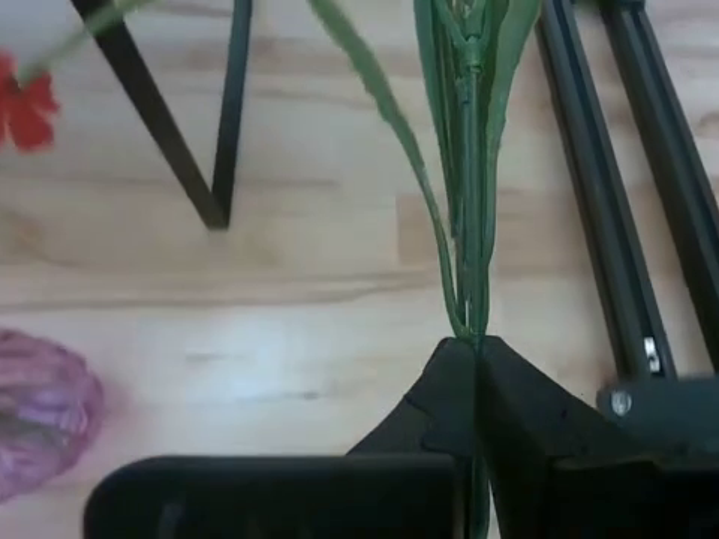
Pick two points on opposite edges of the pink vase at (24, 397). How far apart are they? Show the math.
Actual size ≈ 5.7 cm
Edge pixels: (24, 333), (24, 491)
Apparent size = 491 − 333 = 158 px
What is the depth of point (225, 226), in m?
0.254
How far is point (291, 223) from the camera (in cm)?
26.1
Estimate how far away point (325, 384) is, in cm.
23.0
